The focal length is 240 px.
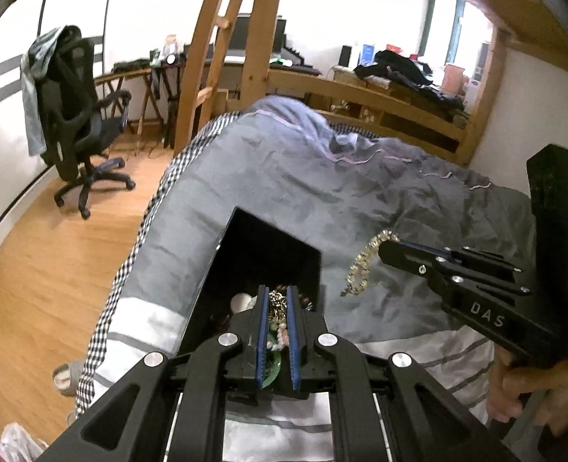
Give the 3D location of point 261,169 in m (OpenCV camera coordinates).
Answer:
(-0.041, -0.112, 0.423)

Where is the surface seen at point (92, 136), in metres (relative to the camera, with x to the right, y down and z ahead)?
(-0.951, -0.484, 0.833)

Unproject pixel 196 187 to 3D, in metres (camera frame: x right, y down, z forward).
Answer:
(-0.134, -0.068, 0.343)

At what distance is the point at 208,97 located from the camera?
28.68 inches

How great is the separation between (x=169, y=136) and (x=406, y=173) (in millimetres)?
1832

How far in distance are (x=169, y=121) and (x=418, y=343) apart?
6.750 feet

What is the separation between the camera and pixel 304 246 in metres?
0.280

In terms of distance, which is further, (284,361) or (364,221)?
(364,221)

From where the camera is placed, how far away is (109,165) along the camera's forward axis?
1.246m

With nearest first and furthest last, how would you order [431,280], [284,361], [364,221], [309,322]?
[309,322] → [431,280] → [284,361] → [364,221]

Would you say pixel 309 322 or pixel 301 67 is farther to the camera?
pixel 301 67

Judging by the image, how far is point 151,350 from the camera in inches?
6.93

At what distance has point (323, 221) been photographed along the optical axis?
40.8cm

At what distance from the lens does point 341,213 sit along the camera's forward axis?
424 millimetres

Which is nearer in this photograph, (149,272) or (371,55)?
(149,272)

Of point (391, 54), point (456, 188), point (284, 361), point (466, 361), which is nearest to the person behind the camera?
point (284, 361)

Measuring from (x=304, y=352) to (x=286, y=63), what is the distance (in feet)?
6.014

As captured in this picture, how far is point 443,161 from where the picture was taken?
716 millimetres

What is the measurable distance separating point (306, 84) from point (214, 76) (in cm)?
34.8

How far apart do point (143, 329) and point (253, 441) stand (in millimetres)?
149

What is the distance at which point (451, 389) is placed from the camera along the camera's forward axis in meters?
0.214

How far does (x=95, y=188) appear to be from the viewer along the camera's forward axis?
120.3 cm

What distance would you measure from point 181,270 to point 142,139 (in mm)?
2118
